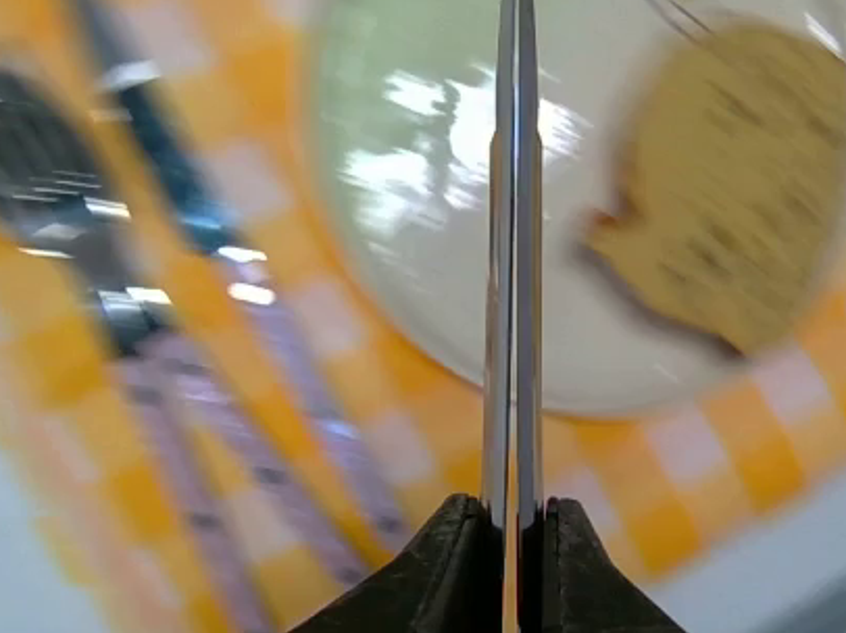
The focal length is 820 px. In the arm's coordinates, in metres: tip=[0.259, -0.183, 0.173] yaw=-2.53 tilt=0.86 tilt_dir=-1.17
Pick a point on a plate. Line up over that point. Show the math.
Plate: pixel (401, 103)
Where the gripper would land: (433, 448)
Offset right in the image: about -0.011 m
Offset up in the image: about 0.124 m
Image right, in the arm's axes = (cos(yaw), sin(yaw)) = (cos(-2.53), sin(-2.53)) = (-0.819, -0.574)
Image up, in the arm's axes = (-sin(yaw), cos(yaw)) = (0.574, -0.819)
Move = offset right * image right + offset up * image up = -0.011 * (-0.819, -0.574) + 0.124 * (0.574, -0.819) = (0.080, -0.095) m
Target = tip + move = (0.259, -0.183) + (0.080, -0.095) = (0.339, -0.278) m
Length of the move = sqrt(0.080^2 + (-0.095)^2) = 0.124 m
Lined up before moving (within 0.02 m)? 0.124 >= 0.02, so no
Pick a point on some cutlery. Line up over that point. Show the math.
Cutlery: pixel (21, 157)
Where the gripper would land: (433, 448)
Offset right in the image: about -0.135 m
Offset up in the image: about 0.098 m
Image right, in the arm's axes = (cos(yaw), sin(yaw)) = (cos(-2.53), sin(-2.53)) = (-0.819, -0.574)
Image up, in the arm's axes = (-sin(yaw), cos(yaw)) = (0.574, -0.819)
Move = offset right * image right + offset up * image up = -0.135 * (-0.819, -0.574) + 0.098 * (0.574, -0.819) = (0.167, -0.003) m
Target = tip + move = (0.259, -0.183) + (0.167, -0.003) = (0.426, -0.186) m
Length of the move = sqrt(0.167^2 + (-0.003)^2) = 0.167 m
Lined up before moving (within 0.02 m)? 0.167 >= 0.02, so no
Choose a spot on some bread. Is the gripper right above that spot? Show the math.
Bread: pixel (738, 157)
Where the gripper would land: (433, 448)
Offset right in the image: about 0.116 m
Offset up in the image: about 0.112 m
Image right, in the arm's axes = (cos(yaw), sin(yaw)) = (cos(-2.53), sin(-2.53)) = (-0.819, -0.574)
Image up, in the arm's axes = (-sin(yaw), cos(yaw)) = (0.574, -0.819)
Move = offset right * image right + offset up * image up = 0.116 * (-0.819, -0.574) + 0.112 * (0.574, -0.819) = (-0.031, -0.158) m
Target = tip + move = (0.259, -0.183) + (-0.031, -0.158) = (0.228, -0.341) m
Length of the move = sqrt((-0.031)^2 + (-0.158)^2) = 0.161 m
Lined up (within 0.02 m)? 0.161 >= 0.02, so no
